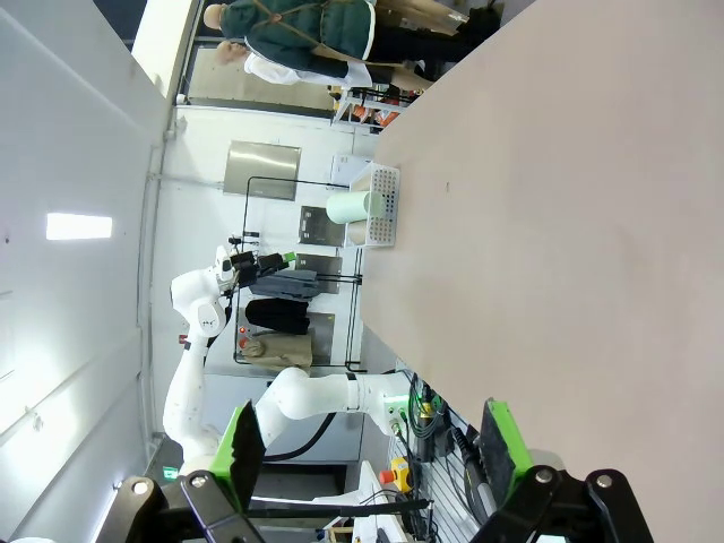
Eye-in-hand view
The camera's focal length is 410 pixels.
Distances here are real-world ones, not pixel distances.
distance from pixel (222, 166) to pixel (91, 341)?
Answer: 2.20 m
What's the distance to pixel (515, 182) from the camera position?
Answer: 0.50 m
Judging from the image, how far is pixel (425, 493) from pixel (364, 315)?
Answer: 0.55 m
Between pixel (515, 182) and pixel (333, 243), what's the distance?
Answer: 3.84 m
